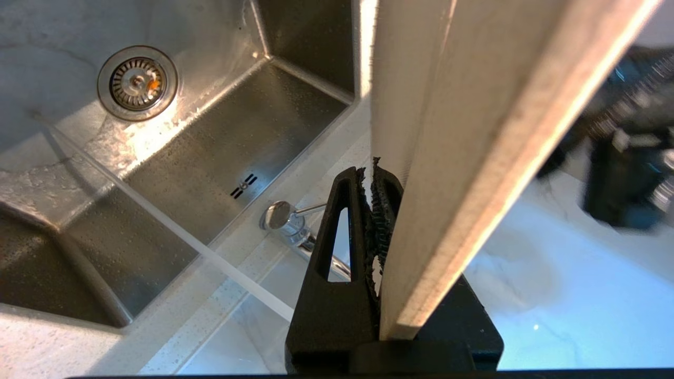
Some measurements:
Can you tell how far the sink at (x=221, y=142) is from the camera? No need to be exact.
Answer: 22 inches
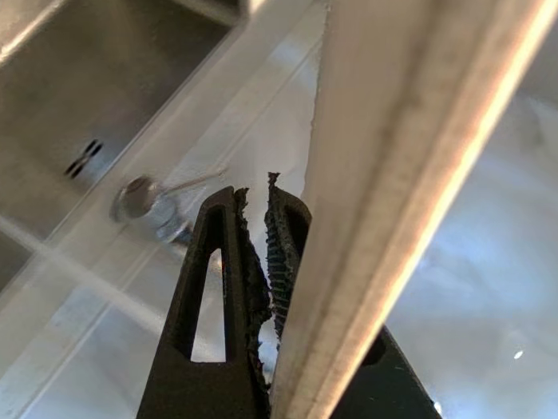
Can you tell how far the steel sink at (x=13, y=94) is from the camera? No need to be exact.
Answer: 21 inches
